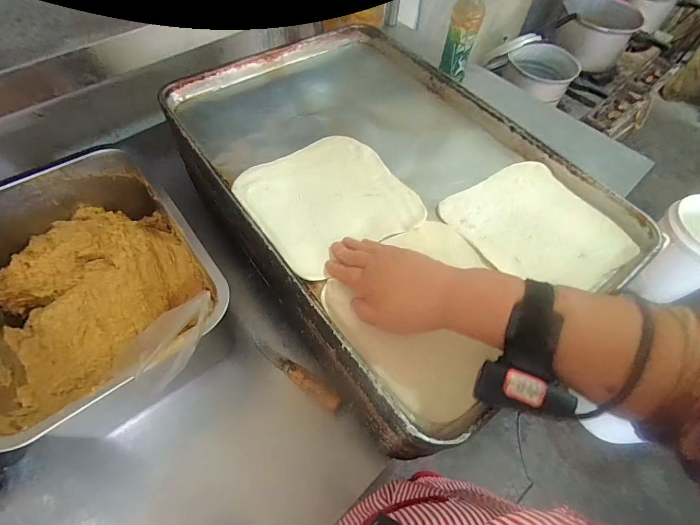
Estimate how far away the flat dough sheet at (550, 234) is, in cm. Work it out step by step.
Edge pixels: (474, 185), (600, 288)
Real size across the line of sight ~ 20.5 cm
Apparent size = sqrt((600 - 474)**2 + (288 - 185)**2) = 163 px
Focal length ~ 360 px
Distance = focal length * real size / apparent size = 360 * 20.5 / 163 = 45.3 cm
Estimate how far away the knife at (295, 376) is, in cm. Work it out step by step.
Edge pixels: (253, 336), (339, 408)
Real size across the line of sight ~ 15.7 cm
Apparent size = sqrt((339 - 253)**2 + (408 - 336)**2) = 112 px
Distance = focal length * real size / apparent size = 360 * 15.7 / 112 = 50.5 cm
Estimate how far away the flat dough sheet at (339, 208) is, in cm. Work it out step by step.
Edge pixels: (264, 235), (386, 166)
Real size across the line of sight ~ 18.0 cm
Apparent size = sqrt((386 - 264)**2 + (235 - 166)**2) = 140 px
Distance = focal length * real size / apparent size = 360 * 18.0 / 140 = 46.3 cm
